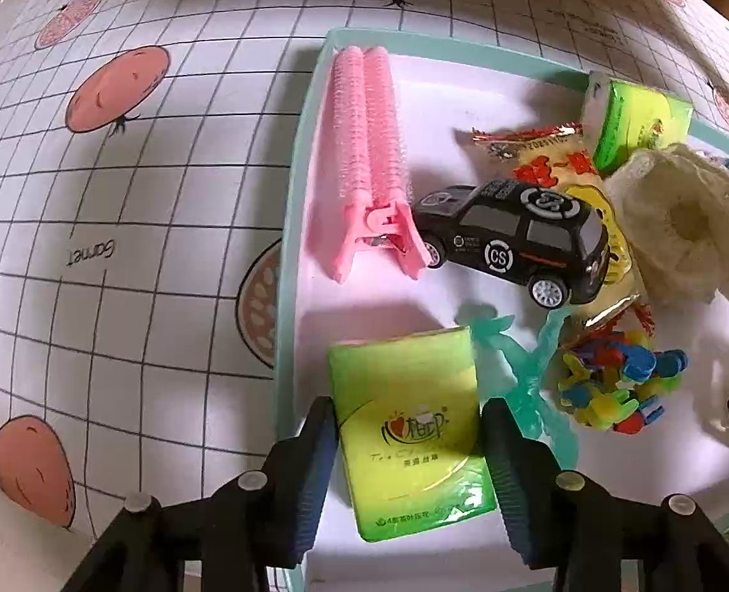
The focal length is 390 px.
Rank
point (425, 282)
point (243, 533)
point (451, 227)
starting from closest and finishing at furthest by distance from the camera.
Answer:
point (243, 533) < point (451, 227) < point (425, 282)

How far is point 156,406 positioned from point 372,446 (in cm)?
8.9

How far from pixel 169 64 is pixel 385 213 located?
0.162 m

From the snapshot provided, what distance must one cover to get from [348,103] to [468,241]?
0.074 metres

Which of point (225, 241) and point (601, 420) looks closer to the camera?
point (601, 420)

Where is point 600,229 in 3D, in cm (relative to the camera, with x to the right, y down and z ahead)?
(7.3, -2.2, 10.5)

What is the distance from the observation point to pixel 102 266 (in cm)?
14.6

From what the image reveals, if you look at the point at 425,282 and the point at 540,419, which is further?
the point at 425,282

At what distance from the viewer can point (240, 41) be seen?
0.575 feet

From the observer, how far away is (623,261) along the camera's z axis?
124 millimetres

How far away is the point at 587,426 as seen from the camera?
5.46 inches

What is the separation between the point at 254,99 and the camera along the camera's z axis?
0.166 m

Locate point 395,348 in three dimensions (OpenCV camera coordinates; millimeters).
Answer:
(9, 15, 112)

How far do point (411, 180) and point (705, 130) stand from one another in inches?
7.81

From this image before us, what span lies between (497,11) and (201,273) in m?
0.233

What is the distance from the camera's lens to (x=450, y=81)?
168 millimetres

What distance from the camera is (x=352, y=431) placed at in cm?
10.8

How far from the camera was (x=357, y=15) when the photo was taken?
18.2 centimetres

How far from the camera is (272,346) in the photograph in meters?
0.143

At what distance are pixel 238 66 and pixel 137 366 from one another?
0.152m

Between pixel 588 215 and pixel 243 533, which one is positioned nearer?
pixel 243 533

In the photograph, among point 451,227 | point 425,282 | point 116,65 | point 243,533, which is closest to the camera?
point 243,533

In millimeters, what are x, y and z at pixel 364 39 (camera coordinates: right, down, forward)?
(-3, -115, 149)
